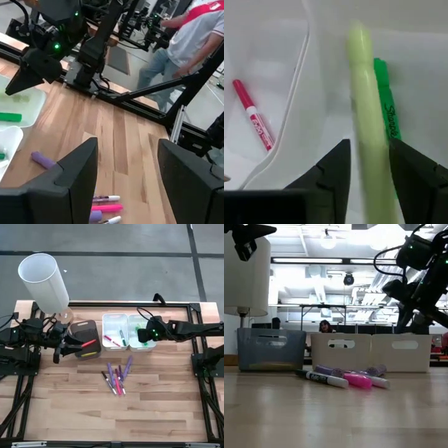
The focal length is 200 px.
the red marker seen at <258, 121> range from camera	231 mm
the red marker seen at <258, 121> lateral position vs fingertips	Left: 120 mm
